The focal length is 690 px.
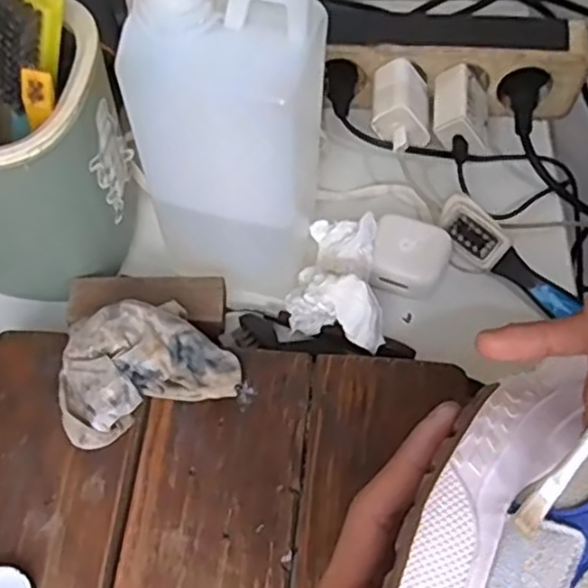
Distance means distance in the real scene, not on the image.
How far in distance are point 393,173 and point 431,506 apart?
34.6cm

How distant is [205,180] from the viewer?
38.0cm

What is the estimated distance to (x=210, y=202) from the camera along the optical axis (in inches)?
15.45

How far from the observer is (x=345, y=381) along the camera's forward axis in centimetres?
39.3

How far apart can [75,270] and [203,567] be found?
7.79 inches

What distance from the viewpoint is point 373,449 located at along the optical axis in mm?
372

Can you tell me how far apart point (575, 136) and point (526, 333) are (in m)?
0.565

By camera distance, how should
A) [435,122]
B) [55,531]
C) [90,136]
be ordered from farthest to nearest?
[435,122]
[90,136]
[55,531]

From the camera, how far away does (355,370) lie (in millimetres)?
397

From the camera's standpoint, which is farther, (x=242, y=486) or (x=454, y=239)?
(x=454, y=239)

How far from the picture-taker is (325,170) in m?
0.529

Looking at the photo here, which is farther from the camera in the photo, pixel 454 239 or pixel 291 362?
pixel 454 239

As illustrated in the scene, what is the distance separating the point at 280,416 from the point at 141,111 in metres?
0.174

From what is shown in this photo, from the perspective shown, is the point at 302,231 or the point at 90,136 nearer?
the point at 90,136

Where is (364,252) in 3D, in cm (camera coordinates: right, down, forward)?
(4.4, -2.5, 44.8)

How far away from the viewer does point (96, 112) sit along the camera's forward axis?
0.387 m

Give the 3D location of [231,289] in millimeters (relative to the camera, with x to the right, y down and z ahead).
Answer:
(-43, -2, 469)

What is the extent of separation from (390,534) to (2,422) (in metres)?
0.241

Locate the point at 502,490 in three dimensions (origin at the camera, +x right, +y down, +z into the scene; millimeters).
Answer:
(66, 62, 213)

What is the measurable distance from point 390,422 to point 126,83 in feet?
0.719

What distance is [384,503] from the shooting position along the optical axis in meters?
0.245

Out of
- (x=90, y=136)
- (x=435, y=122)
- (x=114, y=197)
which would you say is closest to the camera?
(x=90, y=136)

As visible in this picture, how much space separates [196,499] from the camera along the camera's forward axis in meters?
0.358
